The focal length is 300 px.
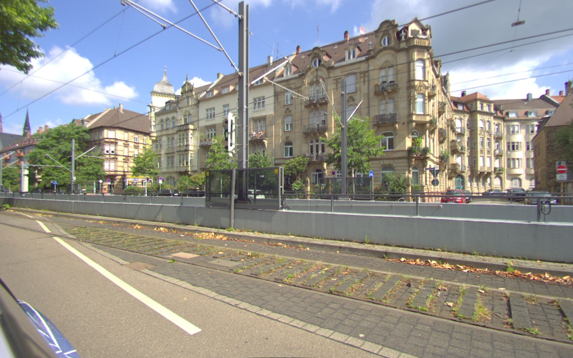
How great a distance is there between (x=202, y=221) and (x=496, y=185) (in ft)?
238

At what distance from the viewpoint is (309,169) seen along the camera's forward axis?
38.3 metres

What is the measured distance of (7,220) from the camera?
15.1m

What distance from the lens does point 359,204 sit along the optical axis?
15107mm

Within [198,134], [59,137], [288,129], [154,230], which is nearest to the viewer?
[154,230]

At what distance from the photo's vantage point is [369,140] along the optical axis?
23.5 m

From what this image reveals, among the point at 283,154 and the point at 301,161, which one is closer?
the point at 301,161

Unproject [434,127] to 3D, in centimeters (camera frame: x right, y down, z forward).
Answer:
(1704, -552, 3323)

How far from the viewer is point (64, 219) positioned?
1502cm

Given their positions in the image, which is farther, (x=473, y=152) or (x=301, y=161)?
(x=473, y=152)

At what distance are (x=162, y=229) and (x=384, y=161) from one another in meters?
27.7

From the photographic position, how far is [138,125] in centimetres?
7875

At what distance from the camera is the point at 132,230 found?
34.5 ft

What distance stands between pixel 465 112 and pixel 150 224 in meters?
65.6

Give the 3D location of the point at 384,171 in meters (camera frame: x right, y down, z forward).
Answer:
(11.56, -0.71, 33.48)

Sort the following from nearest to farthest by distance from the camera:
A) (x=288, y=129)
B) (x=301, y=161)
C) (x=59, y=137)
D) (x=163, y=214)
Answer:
1. (x=163, y=214)
2. (x=301, y=161)
3. (x=288, y=129)
4. (x=59, y=137)

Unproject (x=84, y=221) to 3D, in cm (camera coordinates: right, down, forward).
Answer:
(-919, 195, 1381)

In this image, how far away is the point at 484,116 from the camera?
199 ft

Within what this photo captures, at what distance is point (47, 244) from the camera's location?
26.6 ft

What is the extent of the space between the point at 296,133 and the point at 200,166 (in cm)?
1957

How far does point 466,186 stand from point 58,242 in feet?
220

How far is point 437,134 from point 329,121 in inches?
588

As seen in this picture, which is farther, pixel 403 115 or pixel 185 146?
pixel 185 146
